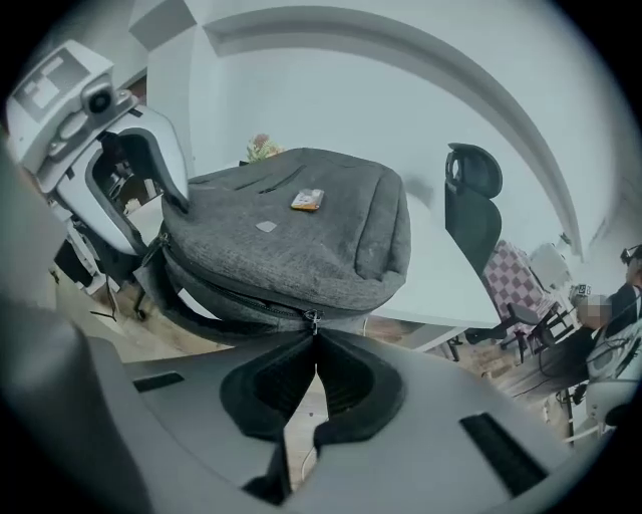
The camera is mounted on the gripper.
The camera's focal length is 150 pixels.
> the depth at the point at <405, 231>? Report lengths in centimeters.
17.8 centimetres.
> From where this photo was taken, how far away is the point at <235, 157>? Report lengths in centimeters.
73.7 centimetres.
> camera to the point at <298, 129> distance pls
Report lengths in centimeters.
63.0 centimetres.
